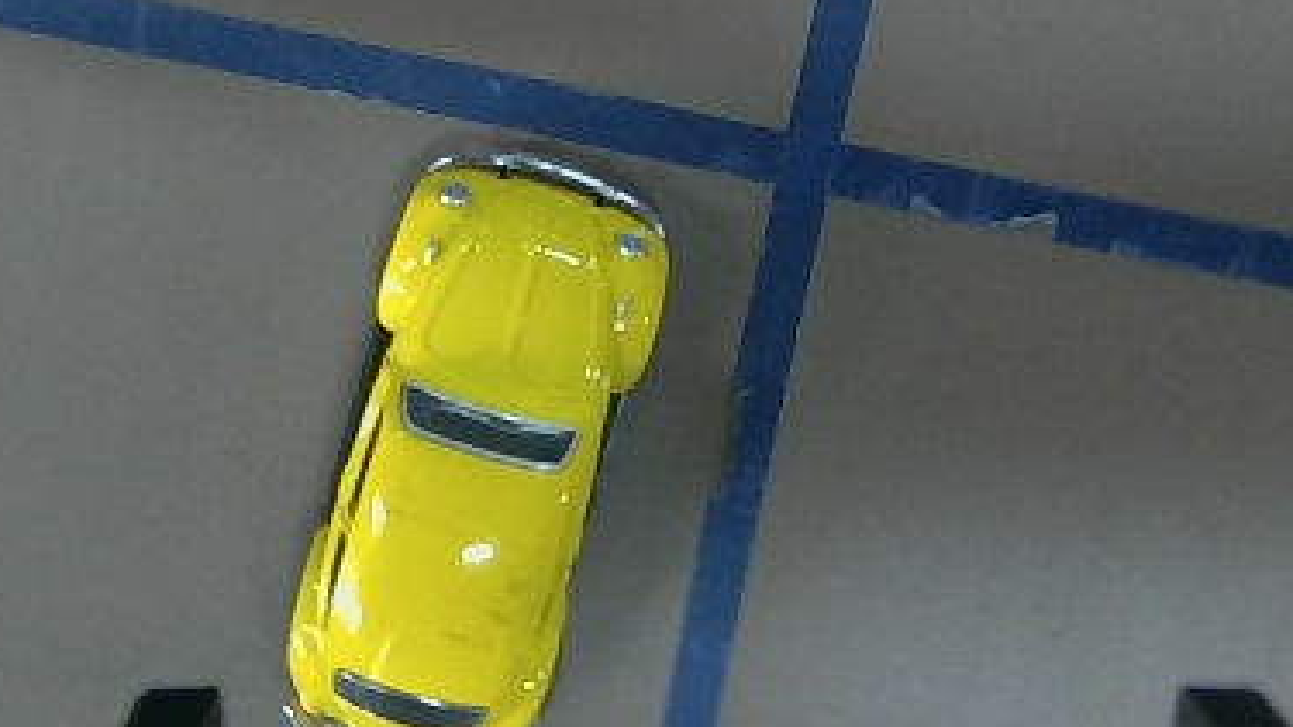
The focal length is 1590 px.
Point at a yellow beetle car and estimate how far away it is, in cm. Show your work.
Location: (529, 270)
Edge pixels: (354, 433), (586, 499)
Size in pixels = √((586 − 354)² + (499 − 433)²) = 241 px
Real size ≈ 3.9 cm
Distance = focal length × real size ÷ size in pixels = 1590 × 3.9 ÷ 241 = 25.7 cm
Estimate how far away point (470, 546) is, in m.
0.250
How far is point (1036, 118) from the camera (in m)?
0.273
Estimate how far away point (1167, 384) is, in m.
0.280
